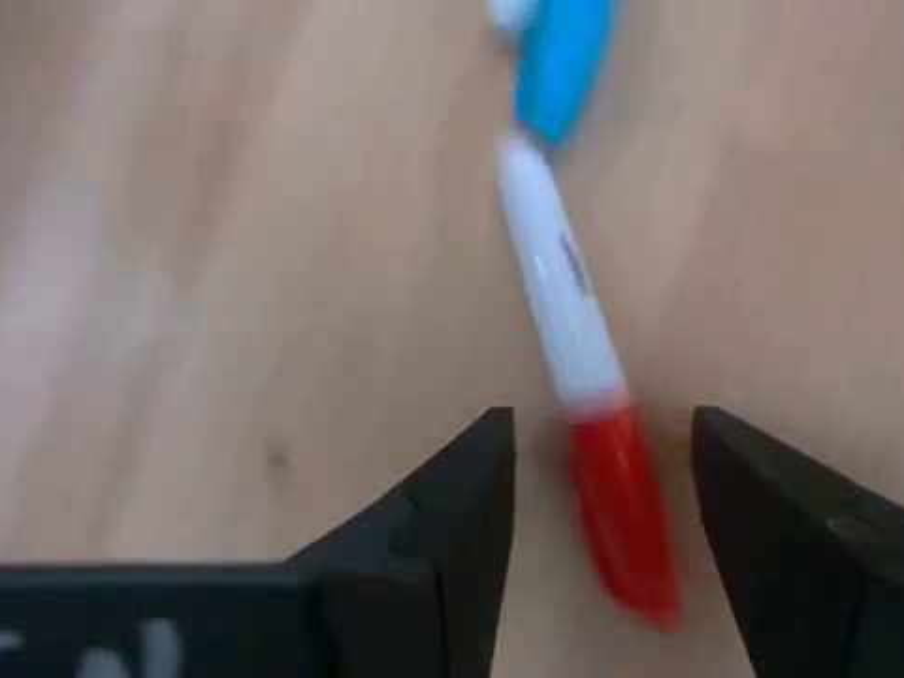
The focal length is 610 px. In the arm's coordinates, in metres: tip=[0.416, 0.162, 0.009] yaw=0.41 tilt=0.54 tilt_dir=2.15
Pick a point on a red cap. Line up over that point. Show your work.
Red cap: at (626, 509)
Spot straight below the gripper: (592, 442)
Error right in the image: about 0.005 m
Error up in the image: about -0.011 m
Image right, in the arm's axes = (cos(yaw), sin(yaw)) = (cos(0.41), sin(0.41)) = (0.917, 0.399)
Image up, in the arm's axes = (-sin(yaw), cos(yaw)) = (-0.399, 0.917)
Move = error right * image right + error up * image up = 0.005 * (0.917, 0.399) + (-0.011) * (-0.399, 0.917) = (0.009, -0.008) m
Target = tip + move = (0.416, 0.162) + (0.009, -0.008) = (0.425, 0.154) m
Distance to move = sqrt(0.009^2 + (-0.008)^2) = 0.012 m
Lined up before the move (within 0.02 m)? 0.012 < 0.02, so yes
